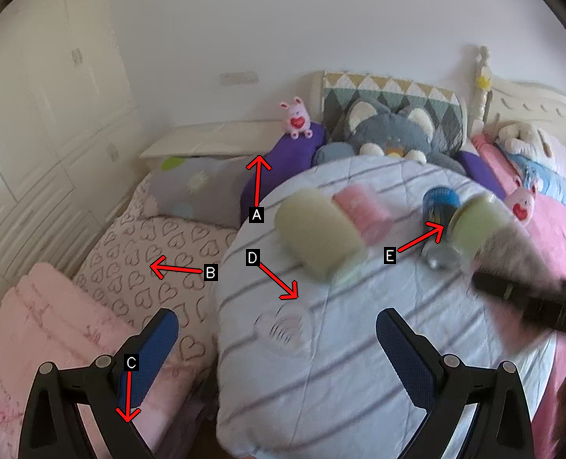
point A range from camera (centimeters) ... 103.3
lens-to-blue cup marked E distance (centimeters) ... 25.0
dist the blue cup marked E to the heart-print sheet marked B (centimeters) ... 98.2
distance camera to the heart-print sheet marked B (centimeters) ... 88.2
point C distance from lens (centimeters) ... 3.7
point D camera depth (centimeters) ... 26.6
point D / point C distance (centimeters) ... 23.7
